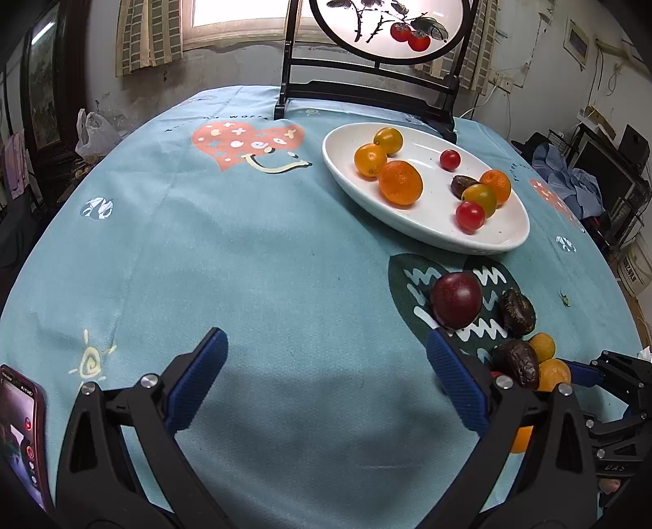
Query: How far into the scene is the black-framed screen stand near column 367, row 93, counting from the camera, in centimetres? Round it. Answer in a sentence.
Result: The depth of the black-framed screen stand near column 367, row 93 is 42 cm.
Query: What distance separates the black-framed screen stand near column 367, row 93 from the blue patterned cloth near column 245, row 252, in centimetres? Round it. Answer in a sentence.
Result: The black-framed screen stand near column 367, row 93 and the blue patterned cloth near column 245, row 252 sit about 43 cm from each other.
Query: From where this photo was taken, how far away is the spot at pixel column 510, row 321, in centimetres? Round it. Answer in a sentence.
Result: The z-distance from the camera to the spot at pixel column 510, row 321 is 15 cm.
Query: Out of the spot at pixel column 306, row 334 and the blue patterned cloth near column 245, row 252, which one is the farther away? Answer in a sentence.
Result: When the spot at pixel column 306, row 334 and the blue patterned cloth near column 245, row 252 are compared by camera distance, the farther is the blue patterned cloth near column 245, row 252.
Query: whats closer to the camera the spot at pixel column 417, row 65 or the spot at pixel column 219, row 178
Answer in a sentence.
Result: Of the spot at pixel column 417, row 65 and the spot at pixel column 219, row 178, the camera is closer to the spot at pixel column 219, row 178.
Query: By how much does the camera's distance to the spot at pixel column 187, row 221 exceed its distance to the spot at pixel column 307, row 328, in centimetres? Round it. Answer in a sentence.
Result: The camera's distance to the spot at pixel column 187, row 221 is greater than its distance to the spot at pixel column 307, row 328 by 4 cm.
